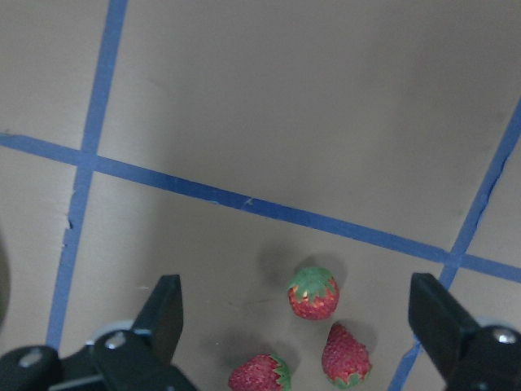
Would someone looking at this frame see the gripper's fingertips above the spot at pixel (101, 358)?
Yes.
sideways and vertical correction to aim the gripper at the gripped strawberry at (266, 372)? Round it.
I'd say 1 cm left and 9 cm down.
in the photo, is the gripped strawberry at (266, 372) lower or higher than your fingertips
The gripped strawberry at (266, 372) is lower in the photo.
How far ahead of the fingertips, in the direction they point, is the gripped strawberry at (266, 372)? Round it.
I'd say 6 cm.
